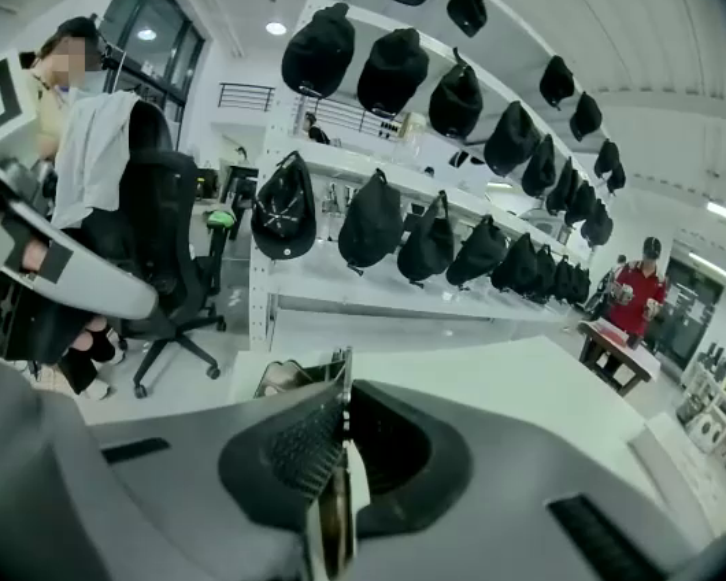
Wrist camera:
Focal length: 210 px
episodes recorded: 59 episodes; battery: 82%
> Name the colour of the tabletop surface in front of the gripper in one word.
White
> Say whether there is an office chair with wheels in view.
Yes, on the left.
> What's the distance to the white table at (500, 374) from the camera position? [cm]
25.6
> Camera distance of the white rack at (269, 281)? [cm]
54.1
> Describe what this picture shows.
A gripper's wide-angle view shows rows of dark hanging items on a white rack, with an office chair and a seated person on the left and a person in red standing at a table on the right.
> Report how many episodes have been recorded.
59 episodes have been recorded.
